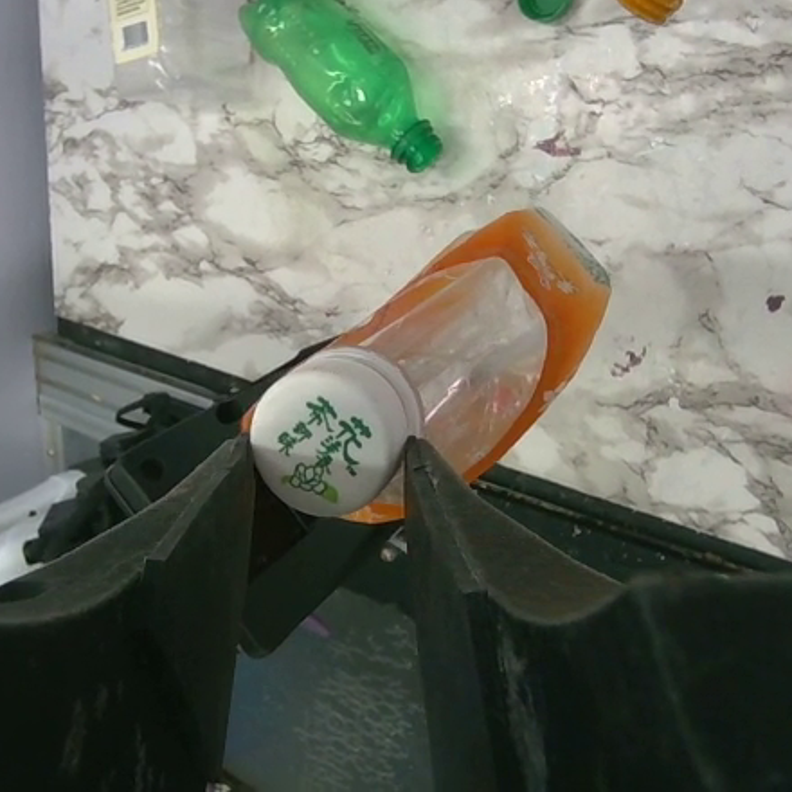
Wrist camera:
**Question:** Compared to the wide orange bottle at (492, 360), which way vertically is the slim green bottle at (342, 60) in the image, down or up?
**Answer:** Up.

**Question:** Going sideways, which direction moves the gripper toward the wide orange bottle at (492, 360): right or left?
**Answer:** Right.

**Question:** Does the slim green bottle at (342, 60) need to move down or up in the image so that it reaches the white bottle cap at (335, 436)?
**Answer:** Down.

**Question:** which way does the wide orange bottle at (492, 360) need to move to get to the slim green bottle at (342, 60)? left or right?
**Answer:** Left.

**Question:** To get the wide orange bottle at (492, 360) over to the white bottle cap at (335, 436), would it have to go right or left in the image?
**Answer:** Left.

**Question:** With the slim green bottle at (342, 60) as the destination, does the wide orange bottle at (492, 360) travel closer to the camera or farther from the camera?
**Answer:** Farther.

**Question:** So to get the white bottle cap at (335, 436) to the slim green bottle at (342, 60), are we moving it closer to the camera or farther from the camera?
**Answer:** Farther.

